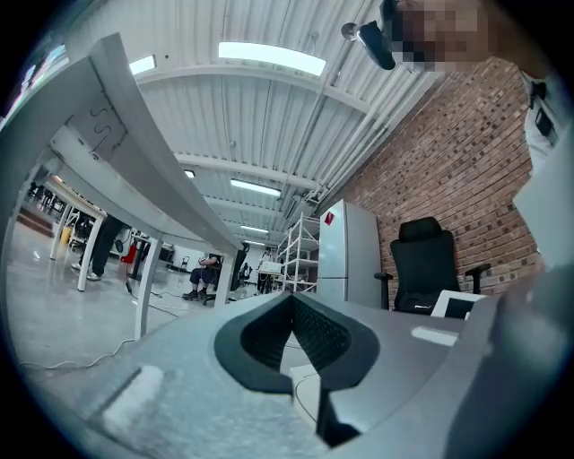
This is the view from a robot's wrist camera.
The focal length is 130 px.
lens-to-spot at (275,238) distance - 5.32 m
the spot at (233,198) depth value - 4.26 m
Euclidean distance the spot at (325,111) to the spot at (233,198) - 3.61 m
sensor-to-spot at (165,210) distance - 0.20 m
the spot at (235,119) distance from lens - 1.89 m
the spot at (325,111) depth (from camera) - 1.67 m
est. distance the spot at (235,119) to the spot at (275,238) - 4.16 m
